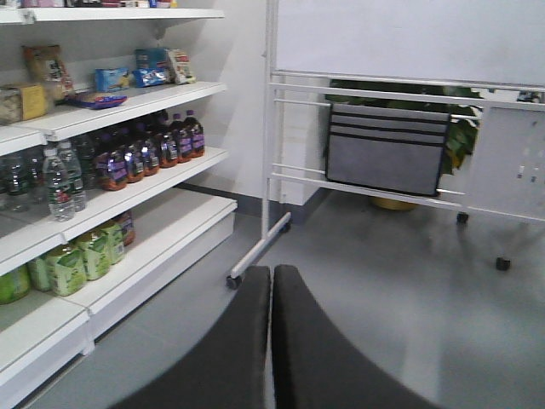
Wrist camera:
pixel column 378, row 331 depth value	1.48 m.
deeper object, pixel column 331, row 280 vs pixel column 29, row 146	Pixel column 331, row 280.
pixel column 58, row 123 distance from viewpoint	1.20 m.
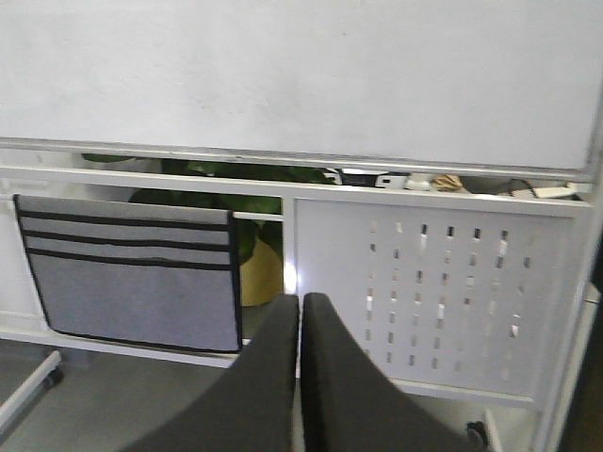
pixel column 540, row 324 depth value	0.80 m.
deeper object, pixel column 340, row 158 vs pixel column 315, row 337	Pixel column 340, row 158.
pixel column 128, row 354 distance from viewpoint	0.95 m.
